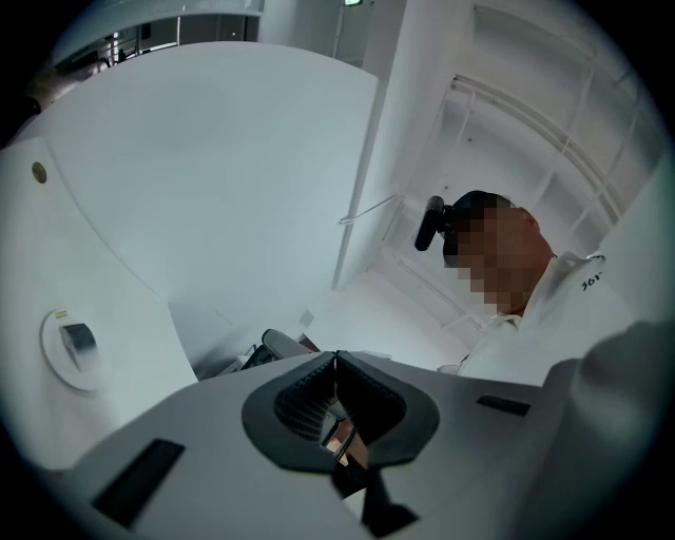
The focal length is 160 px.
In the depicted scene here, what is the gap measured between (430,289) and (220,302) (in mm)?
2721

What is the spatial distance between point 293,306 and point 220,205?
1.389 m

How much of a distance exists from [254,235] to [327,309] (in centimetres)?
180.1

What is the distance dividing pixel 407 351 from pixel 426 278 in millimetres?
1203

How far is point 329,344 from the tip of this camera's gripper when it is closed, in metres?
2.257

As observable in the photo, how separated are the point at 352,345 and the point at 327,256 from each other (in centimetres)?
137.1

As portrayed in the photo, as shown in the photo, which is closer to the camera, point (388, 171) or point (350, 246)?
point (388, 171)

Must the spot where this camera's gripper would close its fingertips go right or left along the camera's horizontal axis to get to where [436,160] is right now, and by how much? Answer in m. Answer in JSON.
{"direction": "right", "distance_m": 1.220}

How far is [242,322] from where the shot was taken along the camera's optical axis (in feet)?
3.841

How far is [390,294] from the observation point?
2719mm

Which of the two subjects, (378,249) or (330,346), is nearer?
(330,346)

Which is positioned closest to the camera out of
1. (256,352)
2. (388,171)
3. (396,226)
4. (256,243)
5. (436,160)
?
(256,243)

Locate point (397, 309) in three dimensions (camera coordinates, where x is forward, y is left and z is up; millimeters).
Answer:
(2569, -1011, -649)

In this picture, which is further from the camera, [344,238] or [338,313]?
[338,313]

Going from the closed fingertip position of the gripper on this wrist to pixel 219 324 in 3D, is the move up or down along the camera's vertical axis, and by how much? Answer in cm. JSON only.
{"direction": "down", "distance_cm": 33.1}

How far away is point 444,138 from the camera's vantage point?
136.4cm

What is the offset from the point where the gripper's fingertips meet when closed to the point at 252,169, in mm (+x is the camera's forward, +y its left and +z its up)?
(453, 370, 490)

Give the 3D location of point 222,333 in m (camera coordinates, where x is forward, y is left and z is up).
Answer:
(1.041, 0.905, -0.490)

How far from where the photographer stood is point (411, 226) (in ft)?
7.178

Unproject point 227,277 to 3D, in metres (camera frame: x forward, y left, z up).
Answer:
(0.811, 0.635, -0.037)

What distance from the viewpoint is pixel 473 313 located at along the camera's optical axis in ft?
6.648

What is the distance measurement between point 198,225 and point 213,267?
25.3cm

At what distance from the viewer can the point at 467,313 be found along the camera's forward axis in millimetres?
2057

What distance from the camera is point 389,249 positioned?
260.4 cm

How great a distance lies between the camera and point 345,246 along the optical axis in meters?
1.705

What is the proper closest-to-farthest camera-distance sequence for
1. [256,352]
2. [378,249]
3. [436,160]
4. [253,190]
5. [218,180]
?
[218,180], [253,190], [256,352], [436,160], [378,249]

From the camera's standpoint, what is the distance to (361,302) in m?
2.561
